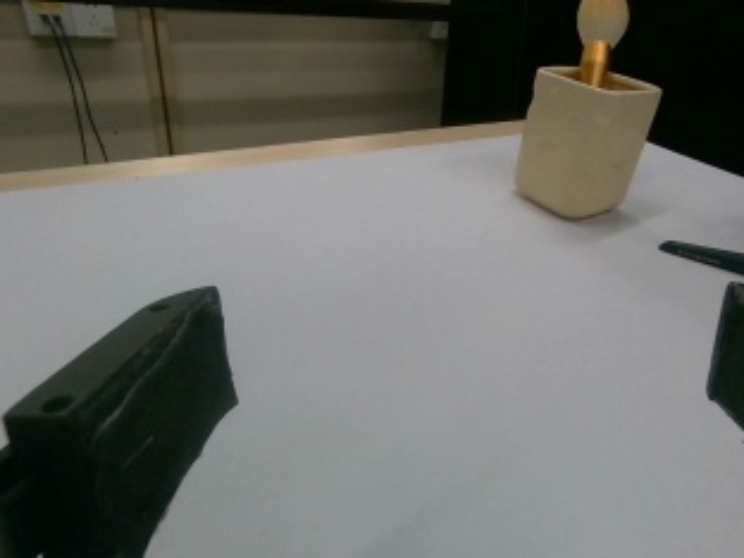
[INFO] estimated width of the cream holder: 96 millimeters
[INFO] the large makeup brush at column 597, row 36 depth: 433 millimeters
